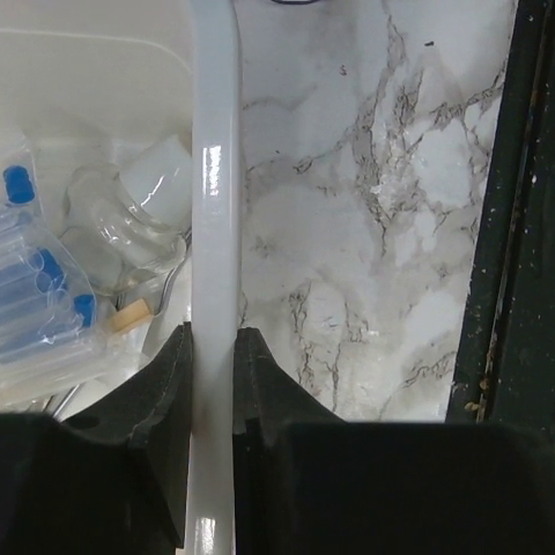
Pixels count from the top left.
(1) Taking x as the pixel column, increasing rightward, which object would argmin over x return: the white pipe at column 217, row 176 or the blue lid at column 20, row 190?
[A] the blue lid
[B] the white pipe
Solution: A
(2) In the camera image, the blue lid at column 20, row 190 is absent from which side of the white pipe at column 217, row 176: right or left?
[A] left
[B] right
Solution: B
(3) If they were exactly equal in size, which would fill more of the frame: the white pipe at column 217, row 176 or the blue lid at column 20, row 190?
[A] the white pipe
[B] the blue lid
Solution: A
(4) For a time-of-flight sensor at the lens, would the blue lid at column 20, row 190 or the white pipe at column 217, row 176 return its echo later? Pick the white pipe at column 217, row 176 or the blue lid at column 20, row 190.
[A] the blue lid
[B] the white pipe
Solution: A
